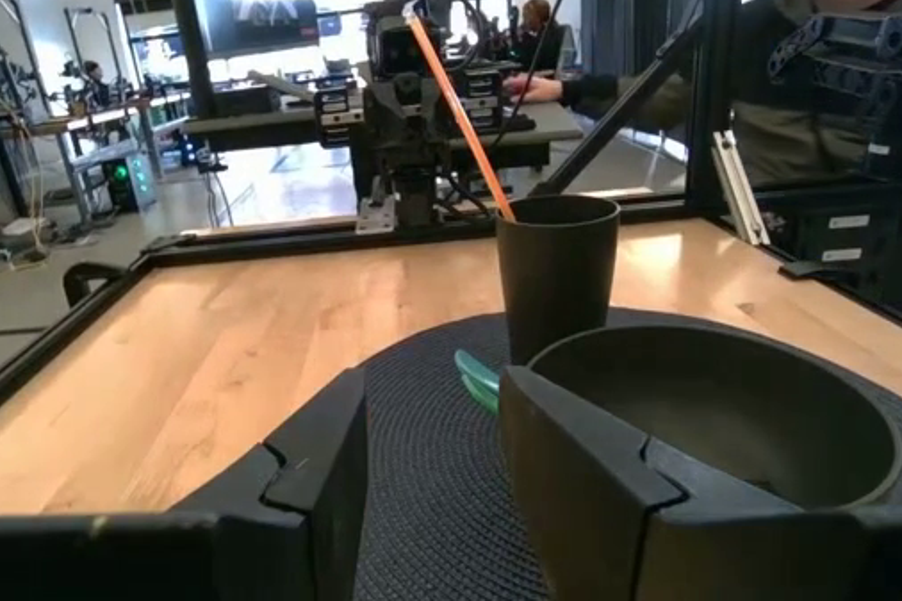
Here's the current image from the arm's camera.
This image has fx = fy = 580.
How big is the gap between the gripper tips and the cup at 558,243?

25.2 centimetres

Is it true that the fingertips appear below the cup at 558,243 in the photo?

yes

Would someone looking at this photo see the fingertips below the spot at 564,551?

no

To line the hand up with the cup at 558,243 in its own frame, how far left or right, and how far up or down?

right 9.6 centimetres and down 3.7 centimetres

